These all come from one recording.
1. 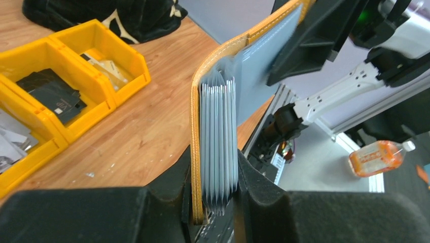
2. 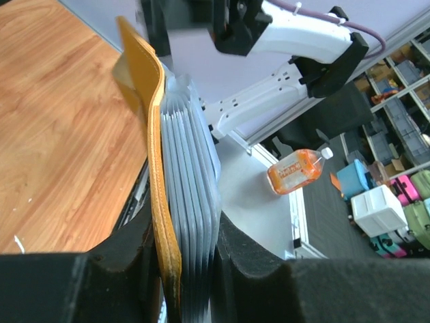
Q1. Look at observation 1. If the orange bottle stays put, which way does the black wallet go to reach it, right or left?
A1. Right.

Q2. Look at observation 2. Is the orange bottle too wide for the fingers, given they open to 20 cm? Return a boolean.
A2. False

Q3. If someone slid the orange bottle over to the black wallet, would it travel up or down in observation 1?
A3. Up.

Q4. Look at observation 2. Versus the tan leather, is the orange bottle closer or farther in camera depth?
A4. Farther.

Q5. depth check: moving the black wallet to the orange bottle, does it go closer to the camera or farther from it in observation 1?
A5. Farther.

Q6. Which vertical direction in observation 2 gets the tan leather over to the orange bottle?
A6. Down.

